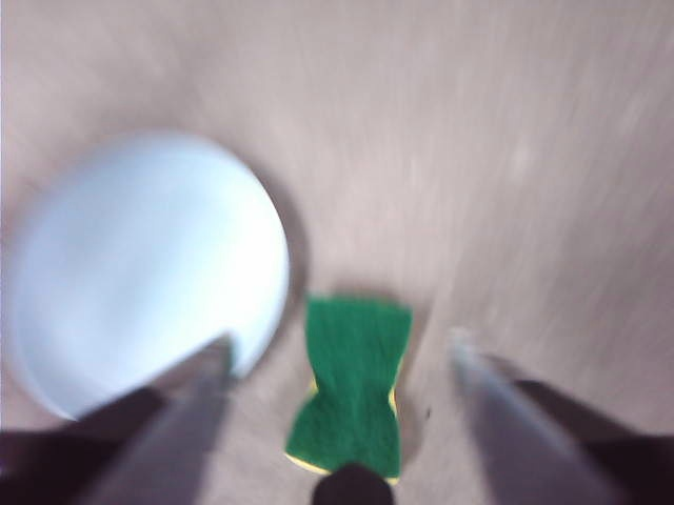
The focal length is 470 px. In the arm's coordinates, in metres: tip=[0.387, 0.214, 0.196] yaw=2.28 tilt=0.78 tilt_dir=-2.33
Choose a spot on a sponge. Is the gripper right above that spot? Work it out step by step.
Sponge: pixel (356, 336)
Going straight down, the gripper lands at: (367, 400)
Offset right in the picture ≈ -0.006 m
Offset up in the picture ≈ 0.036 m
Picture right, in the arm's axes = (cos(yaw), sin(yaw)) = (cos(2.28), sin(2.28)) = (-0.651, 0.759)
Picture up, in the arm's axes = (-sin(yaw), cos(yaw)) = (-0.759, -0.651)
Move = offset right · picture right + offset up · picture up = -0.006 · (-0.651, 0.759) + 0.036 · (-0.759, -0.651) = (-0.023, -0.028) m
Target = tip + move = (0.387, 0.214) + (-0.023, -0.028) = (0.364, 0.186) m
Length of the move = √((-0.023)² + (-0.028)²) = 0.036 m
Lined up (within 0.02 m)? 0.036 ≥ 0.02, so no
